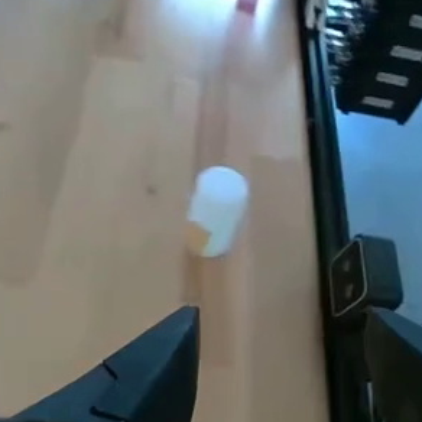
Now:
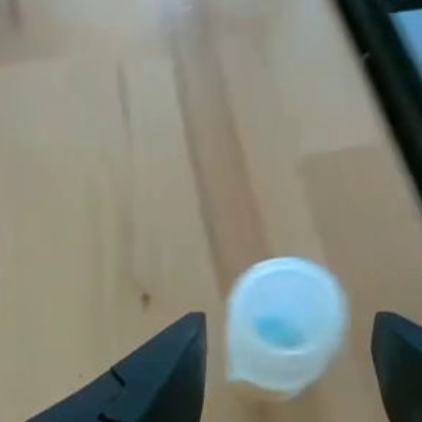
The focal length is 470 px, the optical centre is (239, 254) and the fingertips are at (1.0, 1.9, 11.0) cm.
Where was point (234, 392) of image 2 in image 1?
[182, 241]
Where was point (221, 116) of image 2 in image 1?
[220, 122]
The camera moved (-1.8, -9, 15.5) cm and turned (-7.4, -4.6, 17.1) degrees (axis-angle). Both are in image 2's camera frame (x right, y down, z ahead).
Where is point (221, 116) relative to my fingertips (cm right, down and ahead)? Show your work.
In image 1: (220, 122)
Lens distortion: small
With the camera's turn undone = (220, 122) rotated by (7.4, 4.6, -17.1) degrees = (208, 62)
Shift in y = 62 - 116 = -54 px
Pixels from centre = 62 - 254 = -192 px
Depth = (focal length · move down - pixels from centre · move ahead) / shift = (470 · (-9) - (-192) · 15.5) / (-54) = (-4230 - (-2976)) / (-54) = -1254 / (-54) = 23.2 cm
Right of the camera = (x - centre x) · depth / focal length = (221 - 239) · 23.2 / 470 = -0.9 cm
Down from the camera = (y - centre y) · depth / focal length = (116 - 254) · 23.2 / 470 = -6.8 cm
From the fingertips = (right, down, depth) - fingertips = (-0.9, -6.8, 23.2) - (1.0, 1.9, 11.0) = (-1.9, -8.7, 12.2) cm
Is that point where the fingertips would close? no
